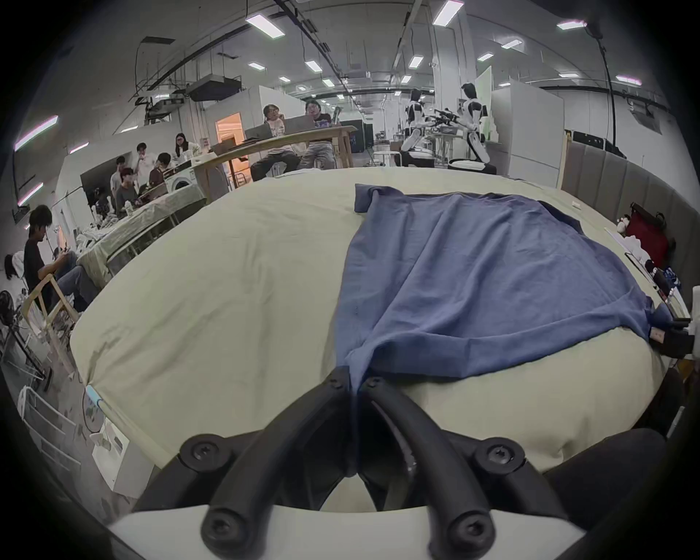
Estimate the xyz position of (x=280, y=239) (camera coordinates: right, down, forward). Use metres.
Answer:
(-0.125, -0.073, 0.350)

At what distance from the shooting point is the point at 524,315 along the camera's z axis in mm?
156

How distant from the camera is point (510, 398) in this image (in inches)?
4.17

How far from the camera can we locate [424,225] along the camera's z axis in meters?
0.32

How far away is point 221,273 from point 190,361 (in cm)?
16.0

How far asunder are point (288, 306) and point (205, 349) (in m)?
0.10

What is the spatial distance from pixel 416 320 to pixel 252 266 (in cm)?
24.3

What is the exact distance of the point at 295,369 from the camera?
158 mm

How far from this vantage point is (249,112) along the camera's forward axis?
455.7 centimetres

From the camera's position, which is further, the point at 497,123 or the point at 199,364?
the point at 497,123

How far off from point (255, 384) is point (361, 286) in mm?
143

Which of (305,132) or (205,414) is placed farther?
(305,132)

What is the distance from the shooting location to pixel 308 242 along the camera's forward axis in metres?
0.33

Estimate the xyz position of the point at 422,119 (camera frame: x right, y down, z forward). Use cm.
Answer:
(117.3, -263.5, 258.0)

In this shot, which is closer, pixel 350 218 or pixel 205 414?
pixel 205 414

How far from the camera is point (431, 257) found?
226mm

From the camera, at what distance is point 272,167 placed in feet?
7.93

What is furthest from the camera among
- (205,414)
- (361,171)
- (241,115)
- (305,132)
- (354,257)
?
(241,115)

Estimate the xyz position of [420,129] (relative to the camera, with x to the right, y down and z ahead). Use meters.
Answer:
(1.181, -2.571, 2.797)

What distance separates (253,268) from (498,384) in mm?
318

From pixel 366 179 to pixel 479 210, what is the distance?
44.2 centimetres

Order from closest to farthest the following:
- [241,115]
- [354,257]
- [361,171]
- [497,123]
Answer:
[354,257]
[361,171]
[497,123]
[241,115]

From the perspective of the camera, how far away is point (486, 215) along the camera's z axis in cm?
34.4
